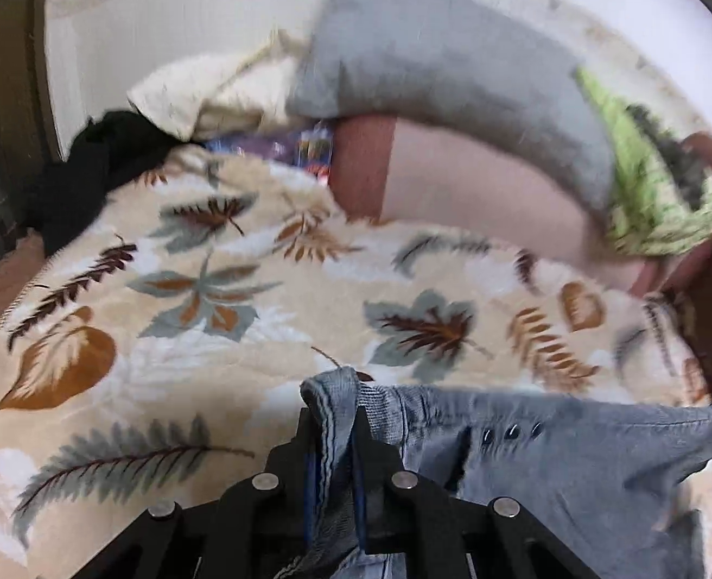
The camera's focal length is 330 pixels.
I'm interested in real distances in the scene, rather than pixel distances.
| pixel [155, 231] distance from pixel [531, 81] | 25.4 in |
| Euclidean distance pixel [172, 341] to pixel [431, 286] | 12.6 in |
| pixel [172, 341] z distance from camera | 11.0 in |
| pixel [531, 81] z-depth | 17.1 in |
